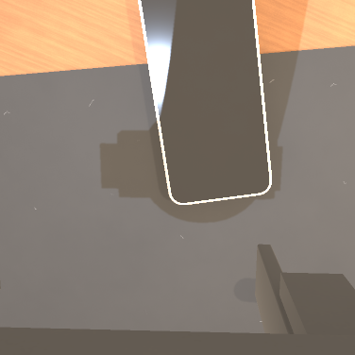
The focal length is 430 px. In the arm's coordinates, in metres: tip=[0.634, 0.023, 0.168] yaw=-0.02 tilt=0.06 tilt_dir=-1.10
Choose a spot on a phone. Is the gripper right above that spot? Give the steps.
Phone: pixel (208, 97)
Where the gripper would land: (164, 161)
Gap right in the image ≈ 0.030 m
Gap up in the image ≈ 0.047 m
Image right, in the arm's axes = (cos(yaw), sin(yaw)) = (cos(-0.02), sin(-0.02)) = (1.000, -0.020)
Image up, in the arm's axes = (-sin(yaw), cos(yaw)) = (0.020, 1.000)
Move = gap right × image right + gap up × image up = 0.030 × (1.000, -0.020) + 0.047 × (0.020, 1.000) = (0.031, 0.046) m
Target = tip + move = (0.634, 0.023) + (0.031, 0.046) = (0.665, 0.069) m
Distance to move = √(0.031² + 0.046²) = 0.055 m
Lined up (within 0.02 m)? 0.055 ≥ 0.02, so no
